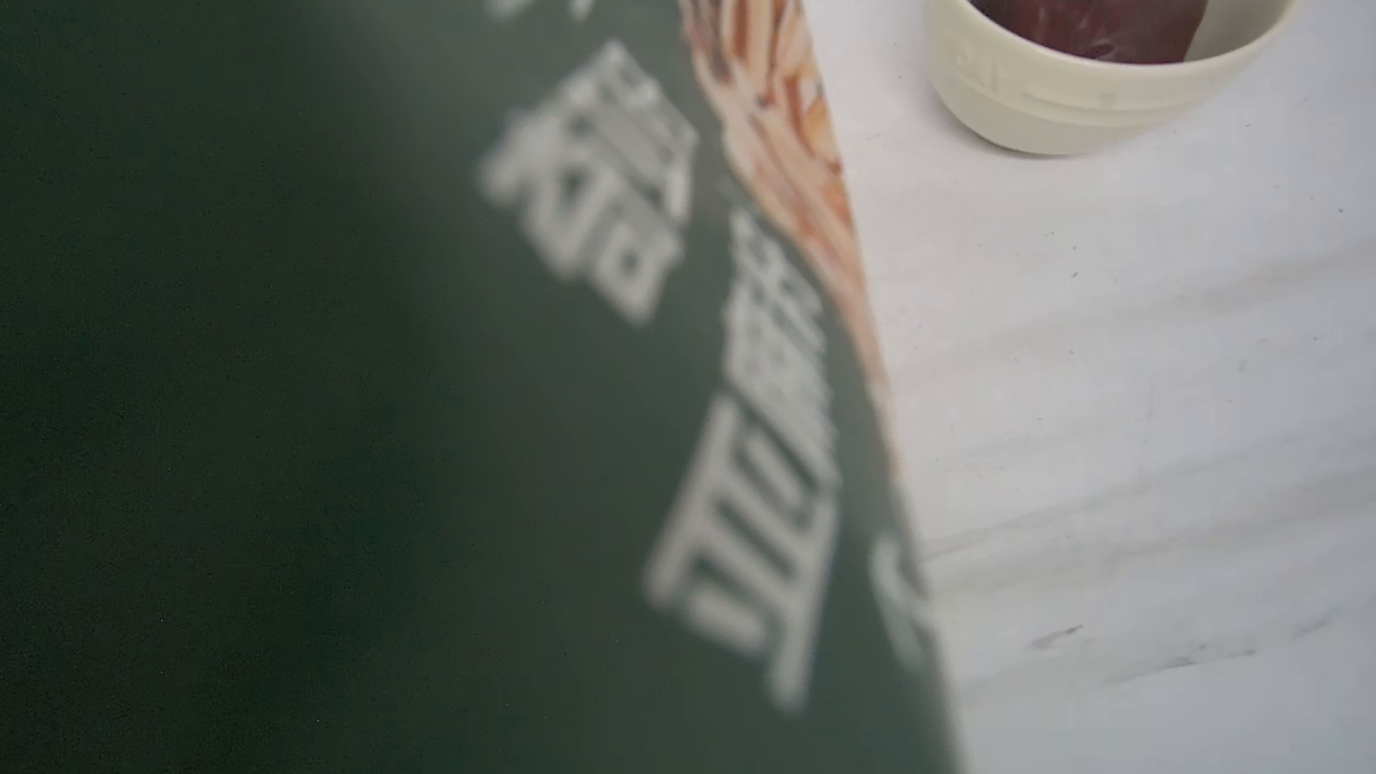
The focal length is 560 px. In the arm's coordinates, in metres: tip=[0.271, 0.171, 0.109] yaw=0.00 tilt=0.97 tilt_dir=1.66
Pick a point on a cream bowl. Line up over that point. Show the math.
Cream bowl: pixel (1104, 109)
Going straight down, the gripper lands at: (669, 700)
Error right in the image ≈ 0.159 m
Error up in the image ≈ 0.170 m
Image right, in the arm's axes = (cos(yaw), sin(yaw)) = (cos(0.00), sin(0.00)) = (1.000, 0.000)
Image up, in the arm's axes = (-sin(yaw), cos(yaw)) = (0.000, 1.000)
Move = error right × image right + error up × image up = 0.159 × (1.000, 0.000) + 0.170 × (0.000, 1.000) = (0.159, 0.170) m
Target = tip + move = (0.271, 0.171) + (0.159, 0.170) = (0.430, 0.341) m
Distance to move = √(0.159² + 0.170²) = 0.233 m
Lined up already (within 0.02 m)? 0.233 ≥ 0.02, so no
